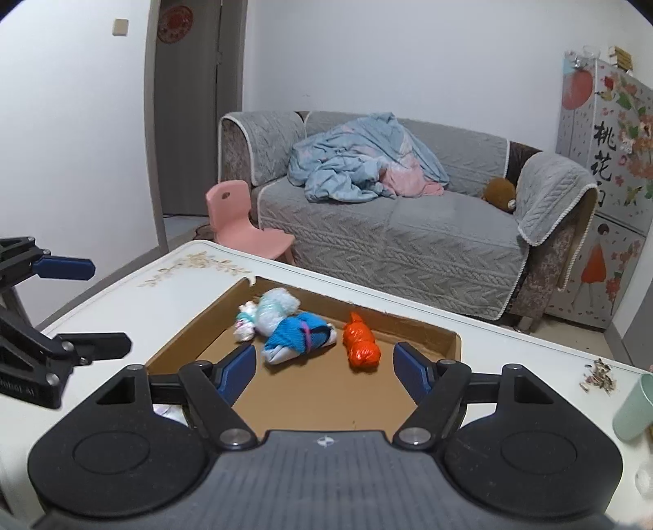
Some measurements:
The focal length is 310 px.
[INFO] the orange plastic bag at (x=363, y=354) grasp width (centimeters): 4.0
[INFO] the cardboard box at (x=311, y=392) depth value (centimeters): 33.5
